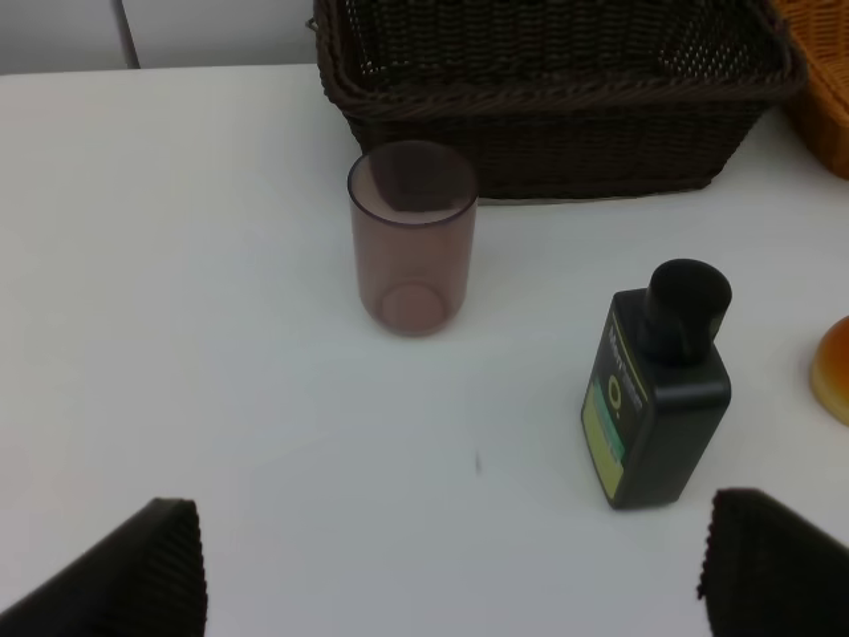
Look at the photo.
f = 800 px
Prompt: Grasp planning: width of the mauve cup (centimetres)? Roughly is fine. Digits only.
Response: 6

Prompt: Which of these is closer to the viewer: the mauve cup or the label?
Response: label

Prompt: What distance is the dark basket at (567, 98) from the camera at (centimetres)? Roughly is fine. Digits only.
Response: 46

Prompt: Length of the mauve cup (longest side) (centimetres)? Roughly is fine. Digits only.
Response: 11

